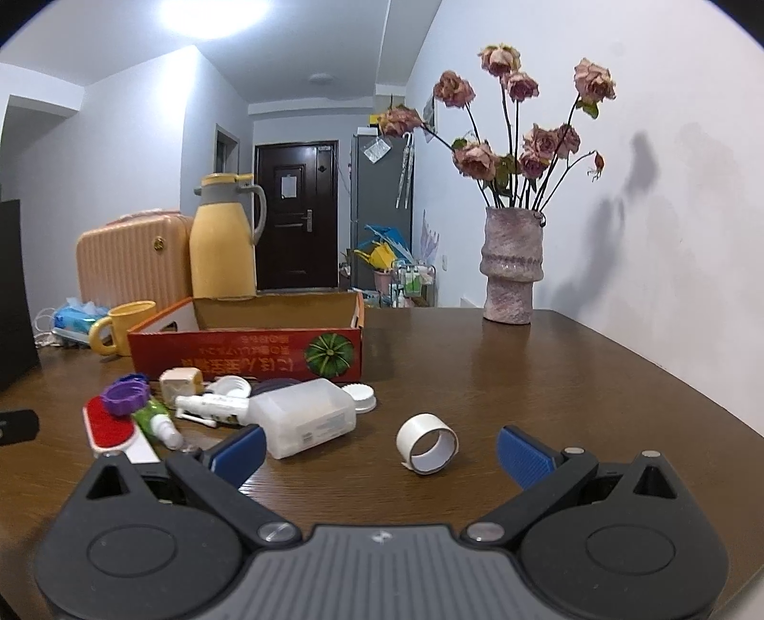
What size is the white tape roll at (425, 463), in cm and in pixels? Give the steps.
True size ≈ 4.6 cm
Edge pixels: (406, 467), (443, 422)
Size in the image = sqrt((443 - 406)^2 + (467 - 422)^2) = 58 px
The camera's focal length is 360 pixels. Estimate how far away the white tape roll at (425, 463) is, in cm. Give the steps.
Depth = focal length * true size / size in the image = 360 * 4.6 / 58 = 28.6 cm
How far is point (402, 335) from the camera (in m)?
0.623
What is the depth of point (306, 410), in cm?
29.9
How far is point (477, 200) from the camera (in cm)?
145.5
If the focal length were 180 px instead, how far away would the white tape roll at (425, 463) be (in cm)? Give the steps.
Depth = focal length * true size / size in the image = 180 * 4.6 / 58 = 14.3 cm
